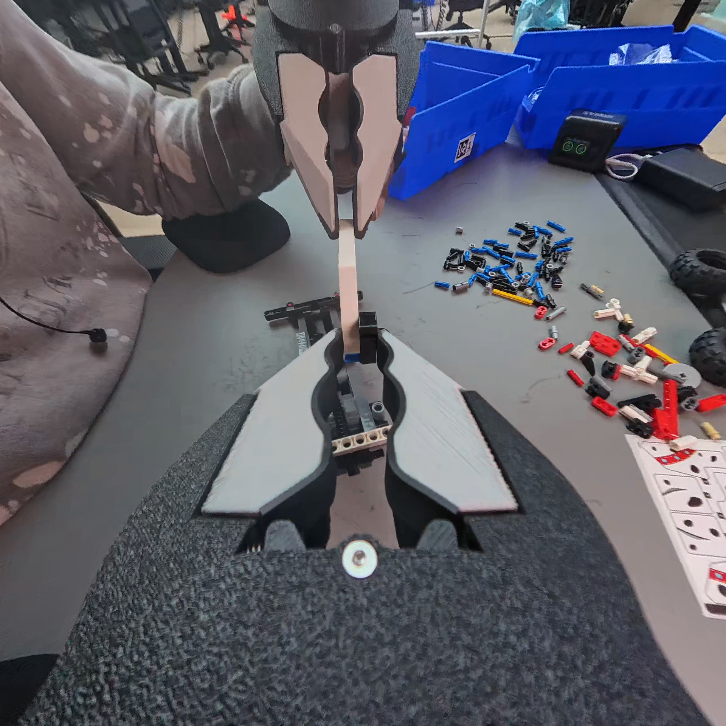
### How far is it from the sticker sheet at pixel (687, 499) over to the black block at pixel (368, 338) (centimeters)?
24.7 centimetres.

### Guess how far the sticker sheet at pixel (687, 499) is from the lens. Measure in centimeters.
20.3 centimetres.

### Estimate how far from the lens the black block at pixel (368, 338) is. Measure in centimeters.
13.6 centimetres.

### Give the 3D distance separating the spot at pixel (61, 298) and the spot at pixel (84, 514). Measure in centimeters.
17.6 centimetres.

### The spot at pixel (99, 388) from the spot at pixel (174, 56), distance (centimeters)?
432.9 centimetres.

